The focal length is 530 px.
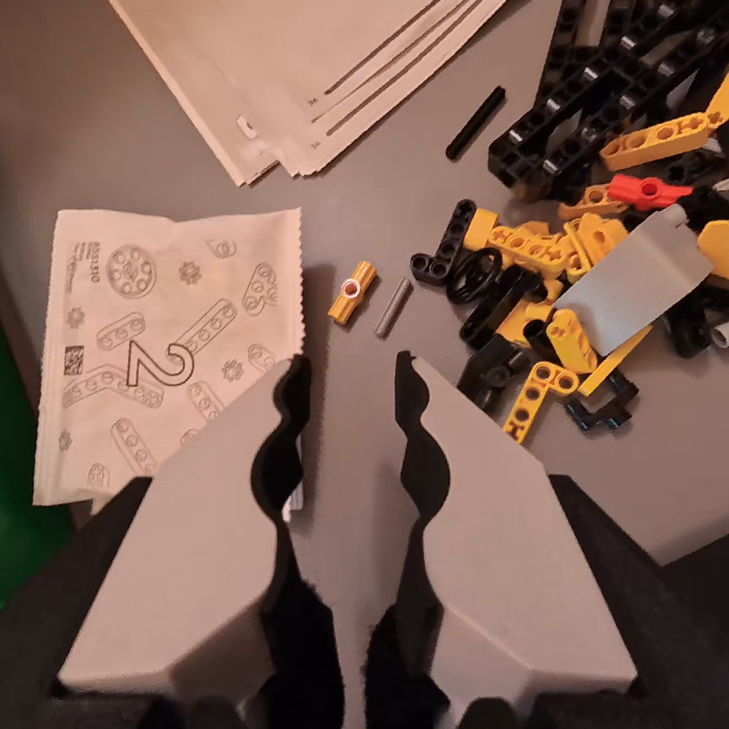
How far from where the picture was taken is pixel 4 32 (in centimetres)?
27.8

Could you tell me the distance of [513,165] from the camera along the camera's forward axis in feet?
0.595

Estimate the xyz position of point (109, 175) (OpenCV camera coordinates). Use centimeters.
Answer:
(-11.5, -8.2, 24.6)

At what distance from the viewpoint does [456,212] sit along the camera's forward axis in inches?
7.87

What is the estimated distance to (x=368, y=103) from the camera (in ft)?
0.739

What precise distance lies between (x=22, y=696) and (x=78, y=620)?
0.010m

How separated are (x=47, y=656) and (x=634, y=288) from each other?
0.552 feet

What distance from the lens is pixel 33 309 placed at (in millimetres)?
238

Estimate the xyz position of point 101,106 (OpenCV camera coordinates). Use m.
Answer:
(-0.121, -0.115, 0.256)

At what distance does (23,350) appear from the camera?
9.22 inches

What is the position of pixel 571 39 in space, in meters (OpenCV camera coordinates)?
(0.072, -0.112, 0.202)

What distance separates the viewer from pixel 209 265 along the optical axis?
190mm

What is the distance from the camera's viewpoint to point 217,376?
0.188m

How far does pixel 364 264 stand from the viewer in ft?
0.664

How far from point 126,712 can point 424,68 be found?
23.3cm
